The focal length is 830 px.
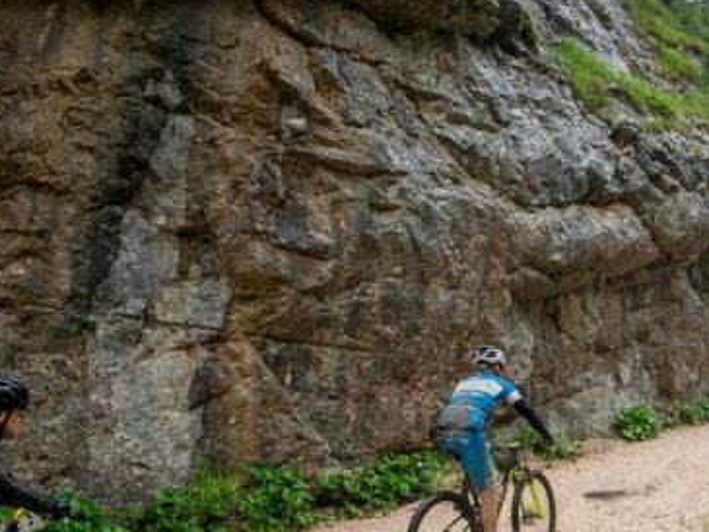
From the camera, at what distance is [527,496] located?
8340 millimetres

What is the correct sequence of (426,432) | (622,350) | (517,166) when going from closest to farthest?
(426,432) < (517,166) < (622,350)

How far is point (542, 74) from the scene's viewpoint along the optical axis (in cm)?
1717

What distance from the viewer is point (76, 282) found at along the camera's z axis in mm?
10993

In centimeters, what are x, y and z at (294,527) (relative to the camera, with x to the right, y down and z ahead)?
(-71, 333, 1065)

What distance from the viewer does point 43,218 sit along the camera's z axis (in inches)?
435

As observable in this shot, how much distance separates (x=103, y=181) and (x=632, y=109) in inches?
504

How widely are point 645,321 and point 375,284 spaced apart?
983 centimetres

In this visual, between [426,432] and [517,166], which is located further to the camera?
[517,166]

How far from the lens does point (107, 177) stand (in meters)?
11.4

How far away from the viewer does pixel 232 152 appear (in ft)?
39.1

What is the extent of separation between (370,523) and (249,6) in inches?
284

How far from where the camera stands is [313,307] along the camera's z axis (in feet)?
39.7

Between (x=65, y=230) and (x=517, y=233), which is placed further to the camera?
(x=517, y=233)

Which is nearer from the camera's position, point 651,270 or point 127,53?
point 127,53

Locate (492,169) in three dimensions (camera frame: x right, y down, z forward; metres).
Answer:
(2.55, -1.70, 14.98)

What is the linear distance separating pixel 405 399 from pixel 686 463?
16.9ft

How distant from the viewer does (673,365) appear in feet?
66.2

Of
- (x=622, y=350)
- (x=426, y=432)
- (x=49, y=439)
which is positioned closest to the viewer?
(x=49, y=439)

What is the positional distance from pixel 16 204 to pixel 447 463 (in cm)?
655

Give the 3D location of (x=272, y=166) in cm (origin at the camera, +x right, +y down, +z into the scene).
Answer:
(-96, -130, 1217)

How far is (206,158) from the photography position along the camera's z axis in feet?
38.6

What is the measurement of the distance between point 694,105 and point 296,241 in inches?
644
